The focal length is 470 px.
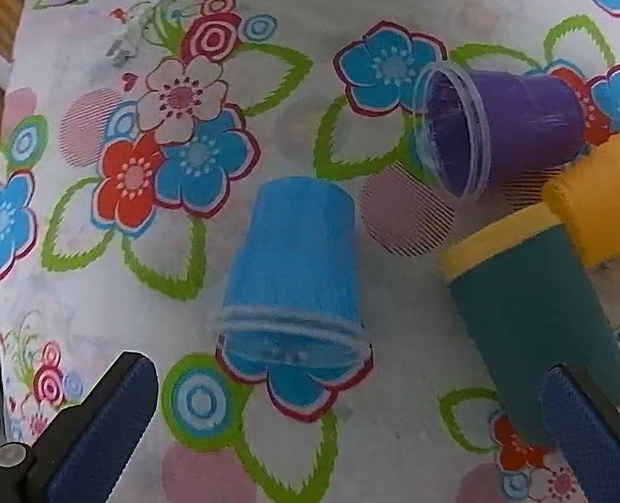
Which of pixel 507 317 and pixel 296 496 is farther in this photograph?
pixel 296 496

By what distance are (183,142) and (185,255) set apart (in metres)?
0.079

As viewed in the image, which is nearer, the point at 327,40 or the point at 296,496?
the point at 296,496

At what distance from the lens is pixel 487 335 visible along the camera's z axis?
0.207 metres

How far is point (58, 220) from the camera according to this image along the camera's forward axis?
304mm

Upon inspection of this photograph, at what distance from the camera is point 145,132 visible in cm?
31.1

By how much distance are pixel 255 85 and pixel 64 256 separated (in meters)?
0.179

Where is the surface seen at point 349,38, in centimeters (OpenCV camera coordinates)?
(2.6, -15.0, 30.6)

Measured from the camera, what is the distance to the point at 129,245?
0.290m

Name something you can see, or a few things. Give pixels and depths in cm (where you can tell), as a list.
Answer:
- blue cup (293, 272): 20.6 cm
- yellow band (502, 242)
- purple cup (503, 131): 20.4 cm

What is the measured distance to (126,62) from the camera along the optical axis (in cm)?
33.2

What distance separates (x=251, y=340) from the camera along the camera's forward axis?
0.862 ft

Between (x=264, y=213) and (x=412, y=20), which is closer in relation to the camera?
(x=264, y=213)

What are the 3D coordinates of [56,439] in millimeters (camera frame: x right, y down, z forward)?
(-50, 37, 77)

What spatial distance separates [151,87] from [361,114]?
0.158 m

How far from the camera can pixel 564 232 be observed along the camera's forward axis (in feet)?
0.661

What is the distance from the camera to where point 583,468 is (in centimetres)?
8.3

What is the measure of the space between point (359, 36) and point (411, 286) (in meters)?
0.180
